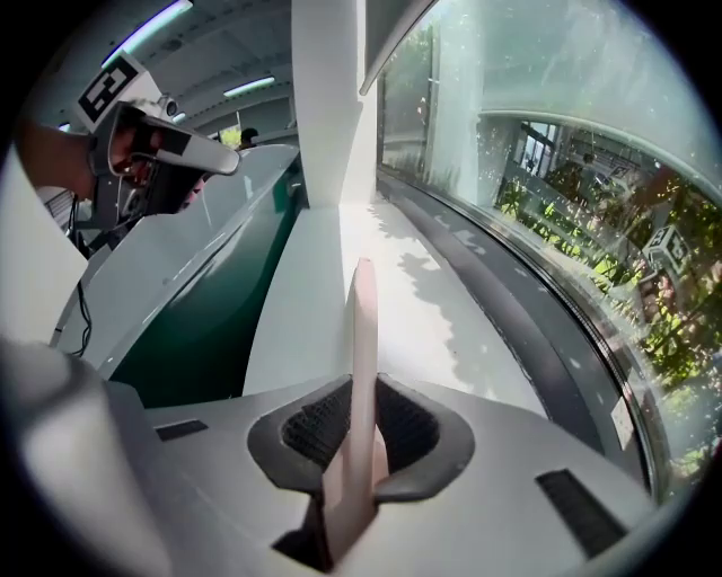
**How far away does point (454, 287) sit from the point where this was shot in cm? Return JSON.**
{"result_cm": 22.5}

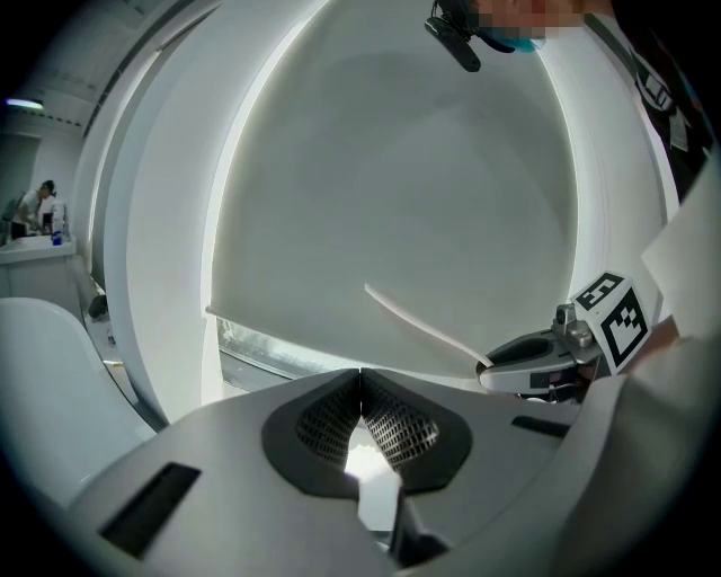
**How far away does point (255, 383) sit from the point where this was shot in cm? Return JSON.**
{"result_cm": 45.3}

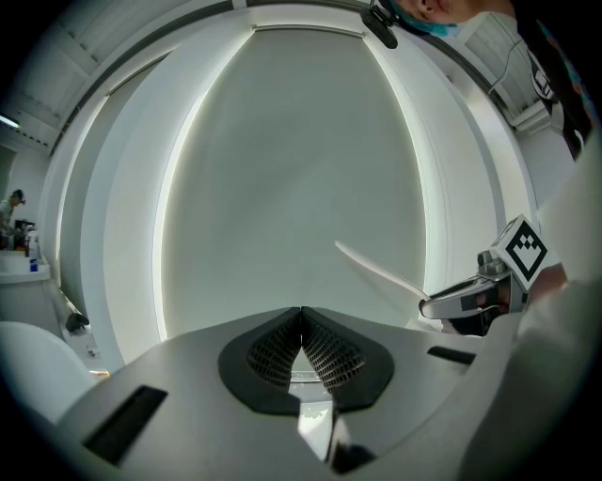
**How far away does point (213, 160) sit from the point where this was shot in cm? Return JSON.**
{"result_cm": 33.2}

